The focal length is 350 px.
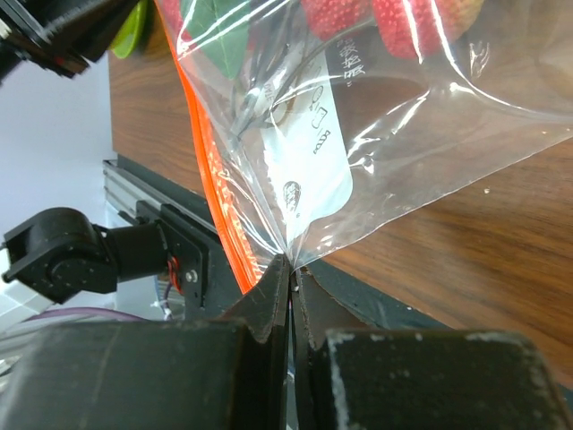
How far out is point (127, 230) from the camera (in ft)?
1.295

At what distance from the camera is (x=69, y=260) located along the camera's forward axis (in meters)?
0.319

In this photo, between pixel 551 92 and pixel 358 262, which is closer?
pixel 551 92

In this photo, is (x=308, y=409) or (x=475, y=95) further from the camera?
(x=475, y=95)

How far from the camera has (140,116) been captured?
18.46 inches

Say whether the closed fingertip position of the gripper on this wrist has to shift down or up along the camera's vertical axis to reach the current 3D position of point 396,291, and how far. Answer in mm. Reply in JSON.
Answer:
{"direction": "down", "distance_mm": 22}

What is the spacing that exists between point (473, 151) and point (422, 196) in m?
0.030

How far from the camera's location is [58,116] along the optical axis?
0.555 meters

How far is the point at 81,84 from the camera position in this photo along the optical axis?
1.825 ft

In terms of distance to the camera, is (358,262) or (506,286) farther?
(358,262)

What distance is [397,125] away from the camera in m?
0.172

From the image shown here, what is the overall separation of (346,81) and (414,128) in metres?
0.041

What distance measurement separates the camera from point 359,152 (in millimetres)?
175

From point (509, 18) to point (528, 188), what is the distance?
6.7cm

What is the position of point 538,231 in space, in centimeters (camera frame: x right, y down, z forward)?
(9.8, 0.4, 14.0)

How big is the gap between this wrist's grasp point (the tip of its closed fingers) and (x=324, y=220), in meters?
0.025

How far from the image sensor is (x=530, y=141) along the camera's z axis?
0.457 ft

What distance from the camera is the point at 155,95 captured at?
0.421 metres

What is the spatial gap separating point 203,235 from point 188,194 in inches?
2.34

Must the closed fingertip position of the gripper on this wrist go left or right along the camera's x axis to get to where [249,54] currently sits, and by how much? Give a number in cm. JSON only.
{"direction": "left", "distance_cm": 2.2}

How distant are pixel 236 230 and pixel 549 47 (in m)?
0.145

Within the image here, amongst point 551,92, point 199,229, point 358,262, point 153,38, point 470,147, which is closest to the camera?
point 551,92

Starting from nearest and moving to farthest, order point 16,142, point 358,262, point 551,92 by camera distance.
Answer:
point 551,92 < point 358,262 < point 16,142

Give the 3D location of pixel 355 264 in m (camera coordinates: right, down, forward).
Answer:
(0.038, 0.027, 0.216)

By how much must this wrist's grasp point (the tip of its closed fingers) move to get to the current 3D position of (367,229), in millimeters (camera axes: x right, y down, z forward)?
(39, -13, 32)

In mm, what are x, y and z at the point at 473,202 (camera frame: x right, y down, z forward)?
(81, -8, 158)
